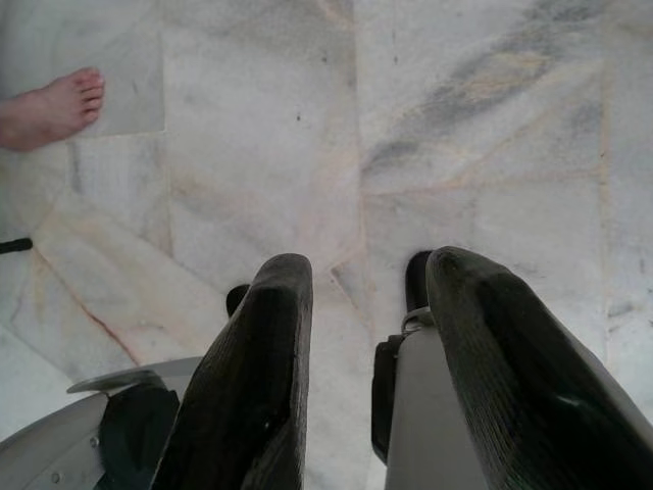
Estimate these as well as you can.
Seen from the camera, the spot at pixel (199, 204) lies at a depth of 70cm.
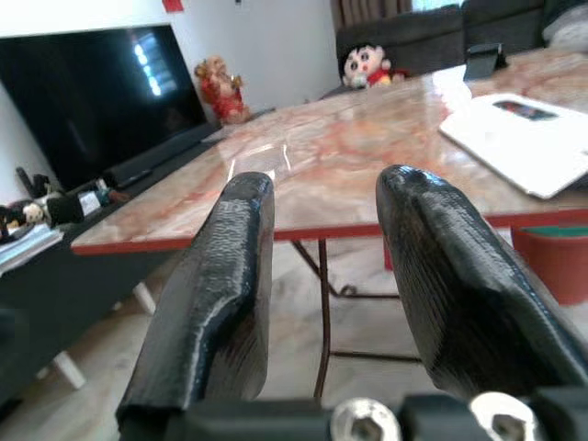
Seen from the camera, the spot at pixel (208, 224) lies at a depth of 7cm.
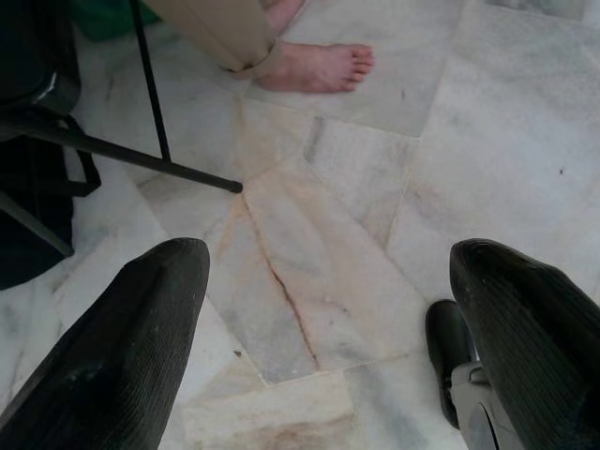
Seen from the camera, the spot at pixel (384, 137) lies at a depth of 71cm.
